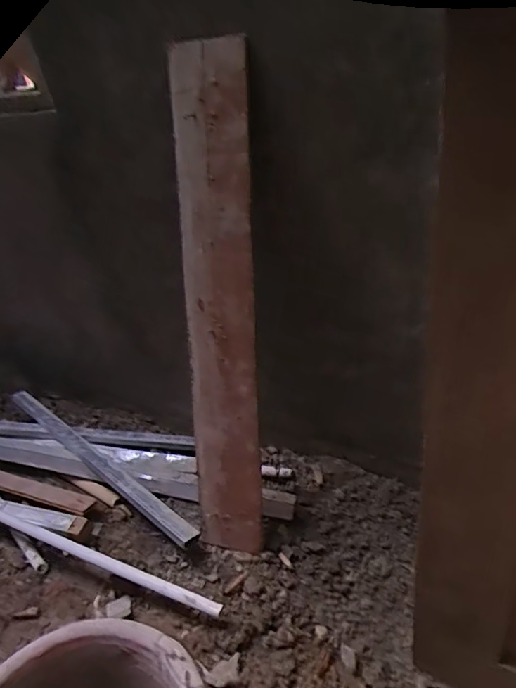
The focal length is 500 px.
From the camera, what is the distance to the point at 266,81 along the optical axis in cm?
56.7

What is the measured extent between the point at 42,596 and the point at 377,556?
0.498m

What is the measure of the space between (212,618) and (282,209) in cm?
53.8

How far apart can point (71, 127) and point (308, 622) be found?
746mm

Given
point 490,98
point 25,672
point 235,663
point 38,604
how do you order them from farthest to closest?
point 38,604, point 235,663, point 25,672, point 490,98

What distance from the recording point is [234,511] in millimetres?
711

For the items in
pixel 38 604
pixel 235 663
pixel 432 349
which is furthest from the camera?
pixel 38 604

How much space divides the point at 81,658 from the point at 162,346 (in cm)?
64.4

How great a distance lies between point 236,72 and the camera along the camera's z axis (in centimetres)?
55.4

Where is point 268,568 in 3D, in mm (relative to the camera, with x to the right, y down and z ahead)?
(14, 315, 705)

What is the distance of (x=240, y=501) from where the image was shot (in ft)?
2.297

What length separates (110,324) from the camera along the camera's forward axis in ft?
3.226

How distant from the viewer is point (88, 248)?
86.0 centimetres

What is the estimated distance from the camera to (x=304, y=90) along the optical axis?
550 mm

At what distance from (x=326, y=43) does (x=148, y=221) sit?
1.549 feet

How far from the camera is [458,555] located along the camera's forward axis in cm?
48.3

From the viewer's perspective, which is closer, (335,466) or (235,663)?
(235,663)

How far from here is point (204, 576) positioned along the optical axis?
2.299 feet

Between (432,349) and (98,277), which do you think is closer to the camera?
(432,349)

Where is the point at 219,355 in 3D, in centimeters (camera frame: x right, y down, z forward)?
(-5.0, 1.5, 65.7)

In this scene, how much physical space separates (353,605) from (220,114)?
66.5cm

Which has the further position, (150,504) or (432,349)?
(150,504)

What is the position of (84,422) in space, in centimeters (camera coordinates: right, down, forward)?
(-35.9, 16.2, 103.5)
